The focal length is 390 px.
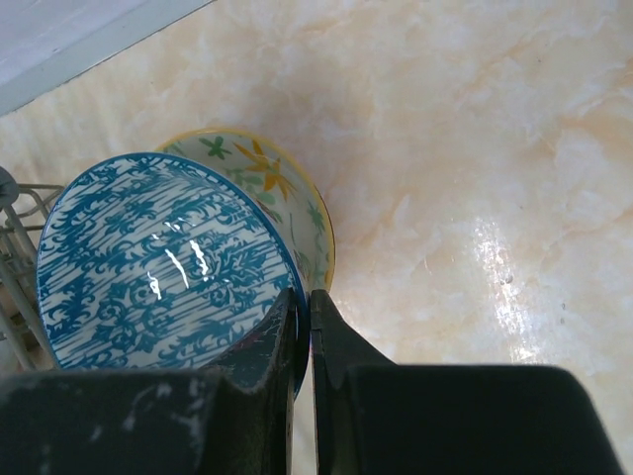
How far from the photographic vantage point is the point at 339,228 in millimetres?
245

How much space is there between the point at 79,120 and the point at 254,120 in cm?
13.5

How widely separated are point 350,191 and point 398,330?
92 millimetres

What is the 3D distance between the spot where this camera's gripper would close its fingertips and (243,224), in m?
0.039

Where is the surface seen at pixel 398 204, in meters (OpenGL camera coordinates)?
(0.049, 0.022, -0.235)

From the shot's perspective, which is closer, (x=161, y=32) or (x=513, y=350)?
(x=513, y=350)

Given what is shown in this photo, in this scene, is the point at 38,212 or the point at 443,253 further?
the point at 38,212

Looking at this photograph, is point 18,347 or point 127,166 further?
point 18,347

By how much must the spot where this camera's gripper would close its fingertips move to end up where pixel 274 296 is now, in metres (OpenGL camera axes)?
(-0.014, -0.003, -0.012)

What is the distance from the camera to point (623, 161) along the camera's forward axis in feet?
0.674

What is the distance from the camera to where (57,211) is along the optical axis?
15.2 centimetres

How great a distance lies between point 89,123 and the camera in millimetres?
276

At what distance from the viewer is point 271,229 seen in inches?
4.96

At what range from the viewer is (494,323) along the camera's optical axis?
23.1cm

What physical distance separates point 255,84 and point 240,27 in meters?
0.037

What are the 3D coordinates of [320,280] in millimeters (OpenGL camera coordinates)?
(2, -18, -176)

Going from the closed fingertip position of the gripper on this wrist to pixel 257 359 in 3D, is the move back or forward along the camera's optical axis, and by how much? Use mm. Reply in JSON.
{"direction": "back", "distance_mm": 70}

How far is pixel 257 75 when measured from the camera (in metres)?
0.245

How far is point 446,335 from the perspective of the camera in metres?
0.238

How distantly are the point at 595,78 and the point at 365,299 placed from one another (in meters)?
0.176

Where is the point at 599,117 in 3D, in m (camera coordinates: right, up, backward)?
(0.152, 0.066, -0.205)

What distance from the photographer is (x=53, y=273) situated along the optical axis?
157 mm

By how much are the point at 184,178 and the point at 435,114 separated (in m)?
0.149

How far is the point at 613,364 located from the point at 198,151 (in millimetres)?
257

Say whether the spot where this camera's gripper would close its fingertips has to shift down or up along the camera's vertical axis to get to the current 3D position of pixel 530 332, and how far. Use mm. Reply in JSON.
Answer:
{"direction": "down", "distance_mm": 34}

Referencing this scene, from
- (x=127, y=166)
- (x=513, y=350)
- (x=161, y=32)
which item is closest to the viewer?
(x=127, y=166)

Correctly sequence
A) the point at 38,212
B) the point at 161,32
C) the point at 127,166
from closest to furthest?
the point at 127,166, the point at 161,32, the point at 38,212
